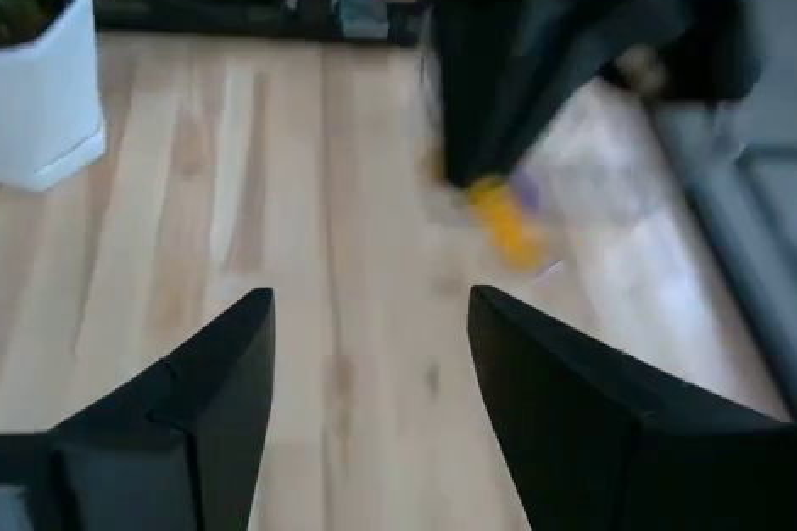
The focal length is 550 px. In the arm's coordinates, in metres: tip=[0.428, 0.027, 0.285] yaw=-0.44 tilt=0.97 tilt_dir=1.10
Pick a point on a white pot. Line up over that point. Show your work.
White pot: pixel (14, 95)
Where the gripper would land: (321, 519)
Gap right in the picture ≈ -0.222 m
Gap up in the picture ≈ 0.242 m
Picture right, in the arm's axes = (cos(yaw), sin(yaw)) = (cos(-0.44), sin(-0.44)) = (0.905, -0.426)
Picture up, in the arm's axes = (-sin(yaw), cos(yaw)) = (0.426, 0.905)
Move = gap right · picture right + gap up · picture up = -0.222 · (0.905, -0.426) + 0.242 · (0.426, 0.905) = (-0.098, 0.314) m
Goal = tip + move = (0.428, 0.027) + (-0.098, 0.314) = (0.330, 0.341) m
Length of the move = √((-0.098)² + 0.314²) = 0.329 m
Already lined up (within 0.02 m)? 0.329 ≥ 0.02, so no
